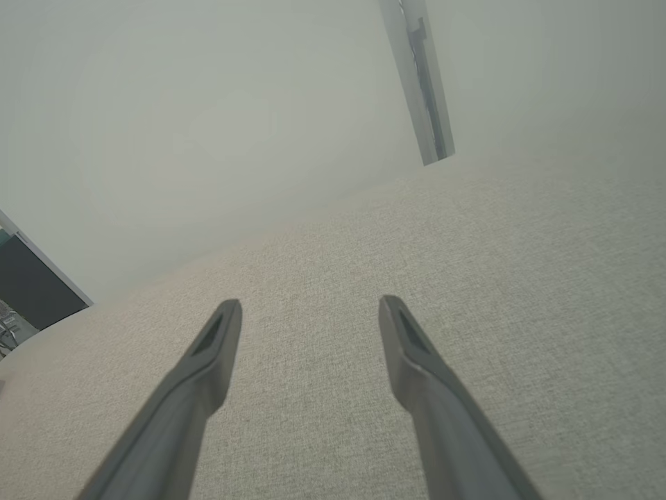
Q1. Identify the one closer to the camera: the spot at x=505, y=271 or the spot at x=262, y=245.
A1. the spot at x=505, y=271

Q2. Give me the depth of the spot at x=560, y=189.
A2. 295mm

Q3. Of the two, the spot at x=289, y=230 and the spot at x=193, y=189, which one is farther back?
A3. the spot at x=193, y=189

